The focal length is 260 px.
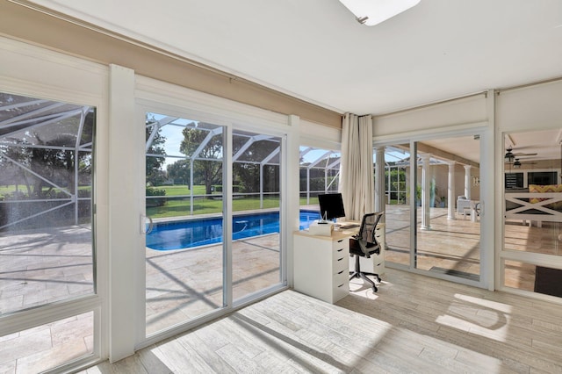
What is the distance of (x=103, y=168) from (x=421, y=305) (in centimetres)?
354

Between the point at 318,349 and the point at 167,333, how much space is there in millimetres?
1395

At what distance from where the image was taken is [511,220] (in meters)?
3.39

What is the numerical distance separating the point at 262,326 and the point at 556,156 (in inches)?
157

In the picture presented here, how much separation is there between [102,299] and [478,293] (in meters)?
4.18

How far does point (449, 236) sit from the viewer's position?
4188 mm

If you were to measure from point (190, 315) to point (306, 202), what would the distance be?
2400 mm

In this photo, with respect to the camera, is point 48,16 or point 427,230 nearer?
point 48,16

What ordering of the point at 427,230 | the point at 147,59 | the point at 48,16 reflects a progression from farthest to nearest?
the point at 427,230 → the point at 147,59 → the point at 48,16

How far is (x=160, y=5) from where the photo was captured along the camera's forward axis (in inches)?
70.1

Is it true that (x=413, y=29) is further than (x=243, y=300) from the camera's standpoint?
No

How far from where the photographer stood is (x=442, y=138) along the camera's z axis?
395 centimetres

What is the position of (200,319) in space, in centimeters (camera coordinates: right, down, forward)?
(-82, 135, 264)

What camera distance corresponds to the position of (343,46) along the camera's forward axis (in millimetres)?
2303

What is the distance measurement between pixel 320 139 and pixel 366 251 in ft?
6.02

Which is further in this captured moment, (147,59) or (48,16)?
(147,59)

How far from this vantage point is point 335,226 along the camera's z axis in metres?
3.87

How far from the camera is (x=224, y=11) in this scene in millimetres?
1837

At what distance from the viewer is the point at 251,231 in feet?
12.0

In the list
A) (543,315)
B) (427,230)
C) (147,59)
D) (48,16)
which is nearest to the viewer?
(48,16)

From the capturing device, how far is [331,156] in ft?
15.1

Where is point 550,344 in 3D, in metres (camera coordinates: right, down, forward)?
(2.37, 1.39, 2.28)

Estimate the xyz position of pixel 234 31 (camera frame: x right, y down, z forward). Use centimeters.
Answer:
(-37, -124, 207)
